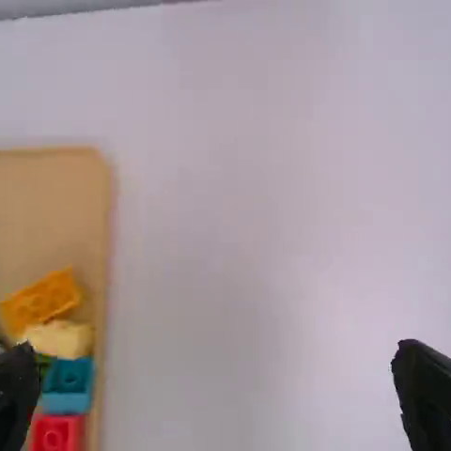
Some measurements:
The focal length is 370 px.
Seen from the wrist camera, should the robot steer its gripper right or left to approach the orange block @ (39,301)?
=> left
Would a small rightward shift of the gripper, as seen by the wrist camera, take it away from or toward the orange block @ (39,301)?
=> away from
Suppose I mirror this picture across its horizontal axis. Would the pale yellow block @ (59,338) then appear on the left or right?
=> left
